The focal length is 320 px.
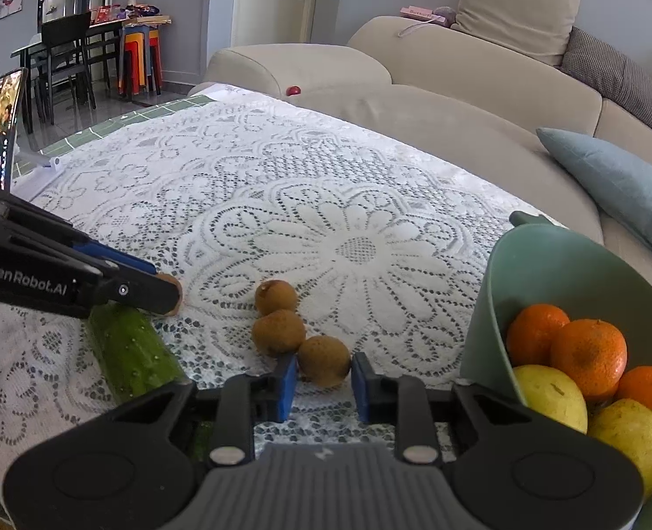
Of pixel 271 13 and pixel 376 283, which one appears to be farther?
pixel 271 13

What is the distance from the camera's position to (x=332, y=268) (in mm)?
234

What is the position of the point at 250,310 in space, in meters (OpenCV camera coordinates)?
(-0.046, 0.028, 0.197)

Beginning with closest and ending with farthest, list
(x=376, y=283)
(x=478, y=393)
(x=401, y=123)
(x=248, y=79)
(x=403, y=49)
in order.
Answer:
(x=478, y=393), (x=376, y=283), (x=401, y=123), (x=248, y=79), (x=403, y=49)

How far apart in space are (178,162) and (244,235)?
0.167 metres

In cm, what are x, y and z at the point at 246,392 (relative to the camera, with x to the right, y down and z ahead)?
(-2.1, 3.4, 8.2)

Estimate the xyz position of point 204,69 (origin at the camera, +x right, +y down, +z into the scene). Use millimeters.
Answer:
(-856, -1403, 1933)

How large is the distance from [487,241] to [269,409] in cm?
27.9

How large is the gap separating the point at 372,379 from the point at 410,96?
810mm

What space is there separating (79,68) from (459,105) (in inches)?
110.47

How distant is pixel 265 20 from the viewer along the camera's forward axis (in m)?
2.071

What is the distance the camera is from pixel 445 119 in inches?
24.43

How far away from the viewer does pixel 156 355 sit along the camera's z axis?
0.129 m

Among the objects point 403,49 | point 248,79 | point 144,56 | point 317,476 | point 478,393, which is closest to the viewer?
point 317,476

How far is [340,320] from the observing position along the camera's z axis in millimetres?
202

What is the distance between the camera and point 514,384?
77 mm

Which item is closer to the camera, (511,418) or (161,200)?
(511,418)

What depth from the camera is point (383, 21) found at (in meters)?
1.048

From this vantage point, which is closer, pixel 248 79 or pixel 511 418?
pixel 511 418

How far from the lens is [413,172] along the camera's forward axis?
1.280ft

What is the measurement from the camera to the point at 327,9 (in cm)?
219.0

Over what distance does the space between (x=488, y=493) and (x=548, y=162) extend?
72.1 cm

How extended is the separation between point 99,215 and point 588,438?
350mm
